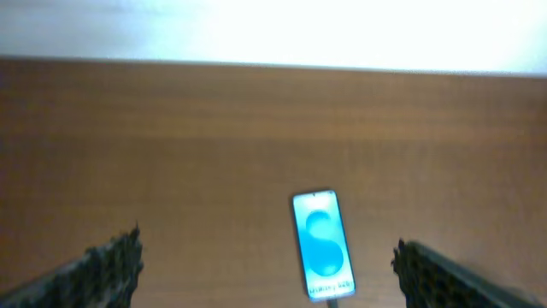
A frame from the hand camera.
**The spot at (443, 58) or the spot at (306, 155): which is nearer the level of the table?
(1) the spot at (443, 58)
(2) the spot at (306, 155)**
2

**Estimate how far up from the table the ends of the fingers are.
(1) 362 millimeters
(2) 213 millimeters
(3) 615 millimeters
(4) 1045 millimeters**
1

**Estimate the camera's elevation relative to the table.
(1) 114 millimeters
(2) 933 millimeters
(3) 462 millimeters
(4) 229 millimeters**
3

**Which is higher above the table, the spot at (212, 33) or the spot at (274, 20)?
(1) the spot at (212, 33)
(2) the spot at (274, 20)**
2

